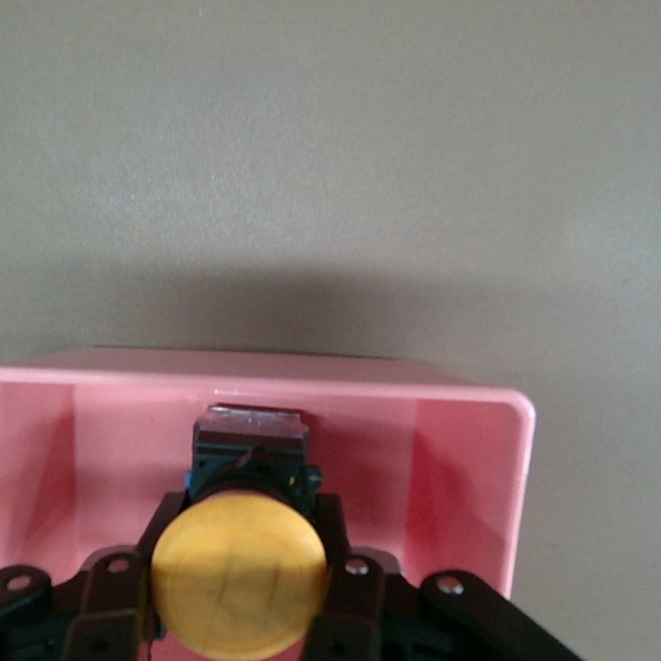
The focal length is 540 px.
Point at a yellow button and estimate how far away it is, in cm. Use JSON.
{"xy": [238, 563], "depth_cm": 11.6}
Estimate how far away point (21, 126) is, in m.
0.184
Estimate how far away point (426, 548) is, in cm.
19.2
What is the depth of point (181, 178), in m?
0.190
